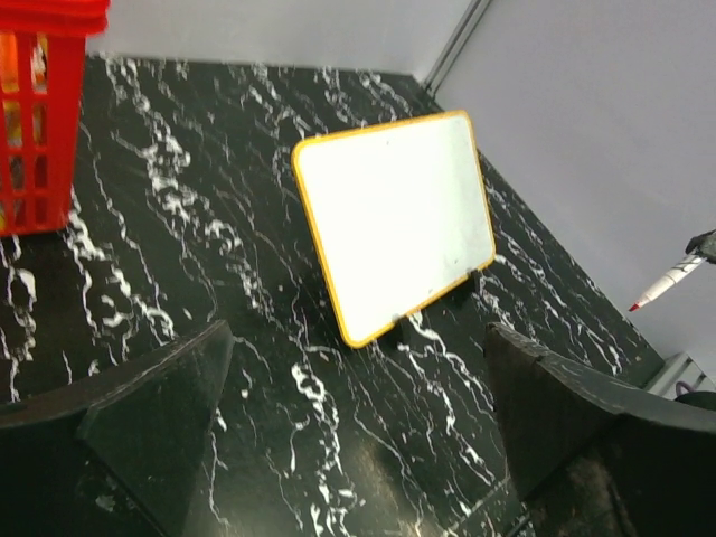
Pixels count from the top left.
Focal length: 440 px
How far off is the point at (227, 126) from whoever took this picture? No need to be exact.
59 cm
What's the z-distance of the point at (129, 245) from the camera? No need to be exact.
43 cm
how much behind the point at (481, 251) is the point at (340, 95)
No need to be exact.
17 cm
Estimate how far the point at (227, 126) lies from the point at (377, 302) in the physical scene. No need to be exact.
33 cm
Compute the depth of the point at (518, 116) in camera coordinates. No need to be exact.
85 cm
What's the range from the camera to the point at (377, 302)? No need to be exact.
46 cm
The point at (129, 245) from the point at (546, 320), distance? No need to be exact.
55 cm
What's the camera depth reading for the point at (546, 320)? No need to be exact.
63 cm
